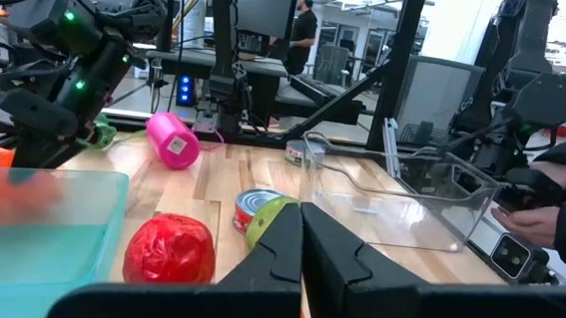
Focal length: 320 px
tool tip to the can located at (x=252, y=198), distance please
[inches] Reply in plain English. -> Right now, the can located at (x=252, y=198) is 13.3 in from the gripper tips.
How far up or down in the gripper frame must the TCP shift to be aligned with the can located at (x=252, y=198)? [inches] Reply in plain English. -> The up/down move of the end effector in its own frame that lines it up with the can located at (x=252, y=198) is 5.8 in down.
